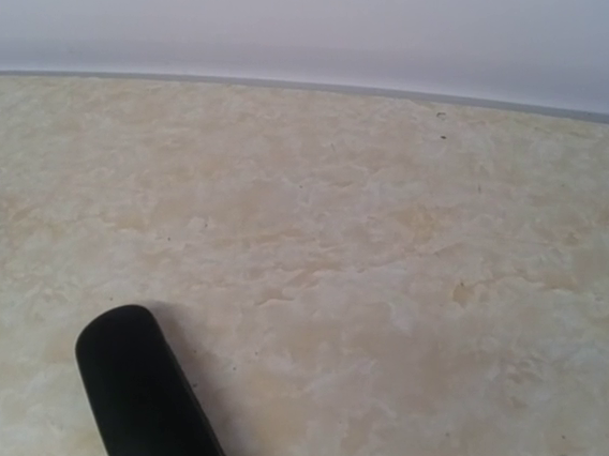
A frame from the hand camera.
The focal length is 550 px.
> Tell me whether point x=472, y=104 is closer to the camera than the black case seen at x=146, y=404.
No.
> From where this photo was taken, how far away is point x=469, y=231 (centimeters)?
Roughly 43.5 centimeters.
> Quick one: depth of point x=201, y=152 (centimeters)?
Roughly 50.8 centimeters.
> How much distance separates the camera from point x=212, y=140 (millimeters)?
Roughly 519 millimeters.
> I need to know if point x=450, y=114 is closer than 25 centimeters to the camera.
No.
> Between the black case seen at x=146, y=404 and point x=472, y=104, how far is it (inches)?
Roughly 17.2 inches.
